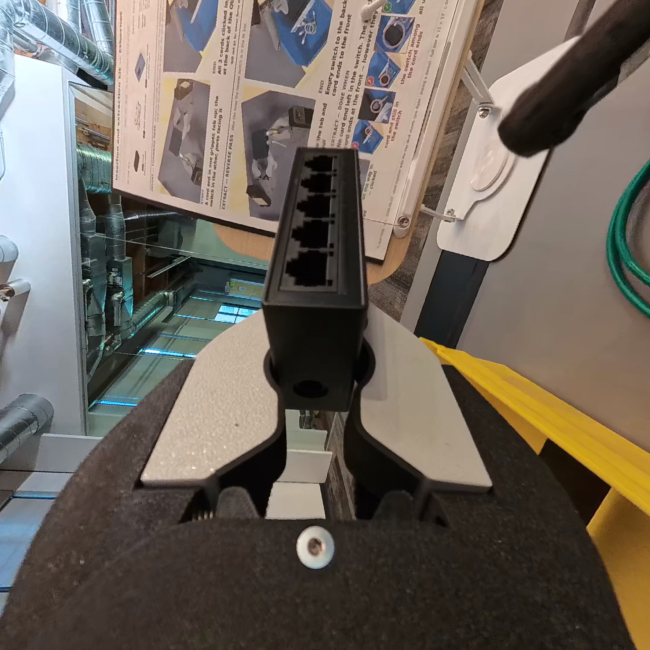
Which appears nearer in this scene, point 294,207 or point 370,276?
point 294,207

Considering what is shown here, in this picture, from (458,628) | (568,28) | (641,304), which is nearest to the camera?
(458,628)

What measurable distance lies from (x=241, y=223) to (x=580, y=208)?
342mm

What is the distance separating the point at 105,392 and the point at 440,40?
500.8cm

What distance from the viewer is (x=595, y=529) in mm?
238

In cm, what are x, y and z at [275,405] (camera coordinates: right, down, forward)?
(-1.2, 2.0, 7.8)

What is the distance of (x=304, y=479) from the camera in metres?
3.36

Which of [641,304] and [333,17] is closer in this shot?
[641,304]

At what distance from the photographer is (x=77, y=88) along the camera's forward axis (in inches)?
83.74

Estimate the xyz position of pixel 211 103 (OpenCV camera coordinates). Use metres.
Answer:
(-0.126, -0.244, 0.345)

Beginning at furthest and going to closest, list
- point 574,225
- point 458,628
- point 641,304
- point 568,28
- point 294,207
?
point 568,28
point 574,225
point 641,304
point 294,207
point 458,628

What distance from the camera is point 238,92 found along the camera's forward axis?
1.092 feet

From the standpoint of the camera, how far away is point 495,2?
1.54 meters

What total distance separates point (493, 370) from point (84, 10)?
3.96m

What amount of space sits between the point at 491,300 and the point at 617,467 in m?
0.25

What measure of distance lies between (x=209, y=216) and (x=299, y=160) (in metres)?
0.30

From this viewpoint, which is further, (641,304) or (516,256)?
(516,256)

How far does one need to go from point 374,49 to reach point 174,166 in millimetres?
255

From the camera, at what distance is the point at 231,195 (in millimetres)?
364

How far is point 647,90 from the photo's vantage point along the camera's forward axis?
254 mm

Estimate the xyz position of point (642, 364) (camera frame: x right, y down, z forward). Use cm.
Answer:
(22.7, 2.8, 22.9)

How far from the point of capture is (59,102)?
2057 millimetres

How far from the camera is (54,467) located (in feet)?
9.32
